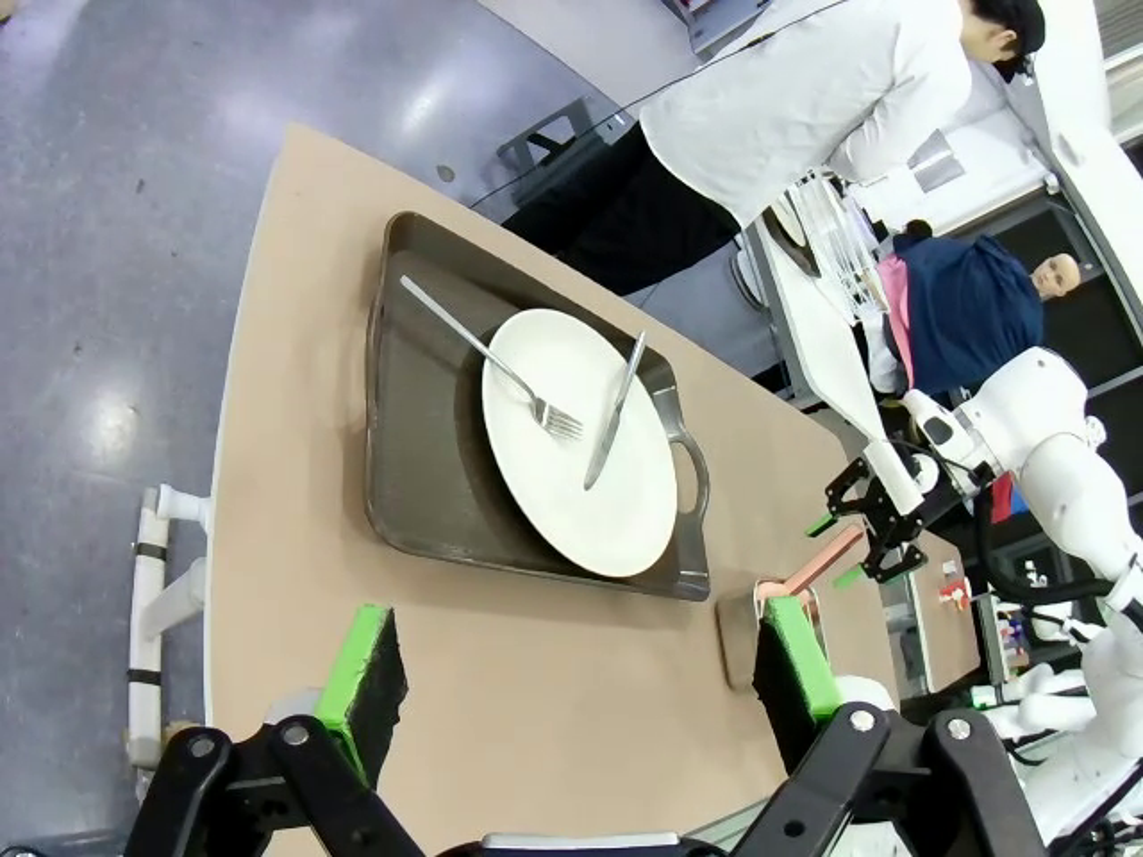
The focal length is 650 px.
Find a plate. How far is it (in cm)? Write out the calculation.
Position in the image: (613, 527)
Edge pixels: (519, 313), (639, 572)
Size in pixels = sqrt((639 - 519)^2 + (572 - 313)^2) = 285 px
Physical size ≈ 25.2 cm
Distance from the camera = focal length * physical size / size in pixels = 650 * 25.2 / 285 = 57.5 cm
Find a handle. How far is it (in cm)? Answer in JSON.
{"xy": [415, 290], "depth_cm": 48.1}
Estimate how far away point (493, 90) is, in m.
2.403
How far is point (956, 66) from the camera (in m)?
0.795
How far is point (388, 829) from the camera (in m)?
0.075
